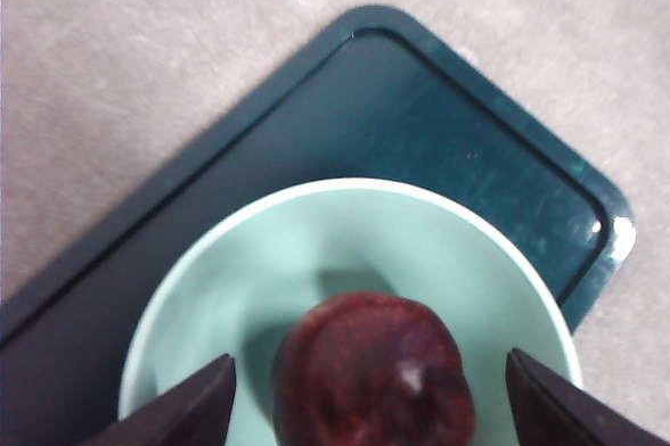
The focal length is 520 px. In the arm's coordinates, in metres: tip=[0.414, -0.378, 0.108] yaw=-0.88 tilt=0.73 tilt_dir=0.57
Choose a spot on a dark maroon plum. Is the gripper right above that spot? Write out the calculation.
Dark maroon plum: at (376, 420)
Where the gripper would land: (372, 372)
Gap right in the picture ≈ 0.000 m
Gap up in the picture ≈ -0.012 m
Picture right, in the arm's axes = (cos(yaw), sin(yaw)) = (cos(-0.88), sin(-0.88)) = (0.637, -0.771)
Picture up, in the arm's axes = (-sin(yaw), cos(yaw)) = (0.771, 0.637)
Move = gap right × picture right + gap up × picture up = 0.000 × (0.637, -0.771) + (-0.012) × (0.771, 0.637) = (-0.009, -0.008) m
Target = tip + move = (0.414, -0.378) + (-0.009, -0.008) = (0.405, -0.386) m
Distance to move = √((-0.009)² + (-0.008)²) = 0.012 m
Lined up (within 0.02 m)? 0.012 < 0.02, so yes
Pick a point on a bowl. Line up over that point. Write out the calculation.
Bowl: at (317, 240)
Where the gripper would land: (372, 372)
Gap right in the picture ≈ -0.016 m
Gap up in the picture ≈ 0.046 m
Picture right, in the arm's axes = (cos(yaw), sin(yaw)) = (cos(-0.88), sin(-0.88)) = (0.637, -0.771)
Picture up, in the arm's axes = (-sin(yaw), cos(yaw)) = (0.771, 0.637)
Move = gap right × picture right + gap up × picture up = -0.016 × (0.637, -0.771) + 0.046 × (0.771, 0.637) = (0.025, 0.042) m
Target = tip + move = (0.414, -0.378) + (0.025, 0.042) = (0.439, -0.336) m
Distance to move = √(0.025² + 0.042²) = 0.049 m
Already lined up (within 0.02 m)? 0.049 ≥ 0.02, so no
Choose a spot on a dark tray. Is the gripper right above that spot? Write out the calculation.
Dark tray: at (376, 99)
Where the gripper would land: (372, 372)
Gap right in the picture ≈ 0.007 m
Gap up in the picture ≈ 0.123 m
Picture right, in the arm's axes = (cos(yaw), sin(yaw)) = (cos(-0.88), sin(-0.88)) = (0.637, -0.771)
Picture up, in the arm's axes = (-sin(yaw), cos(yaw)) = (0.771, 0.637)
Move = gap right × picture right + gap up × picture up = 0.007 × (0.637, -0.771) + 0.123 × (0.771, 0.637) = (0.099, 0.073) m
Target = tip + move = (0.414, -0.378) + (0.099, 0.073) = (0.513, -0.305) m
Distance to move = √(0.099² + 0.073²) = 0.123 m
Lined up (within 0.02 m)? 0.123 ≥ 0.02, so no
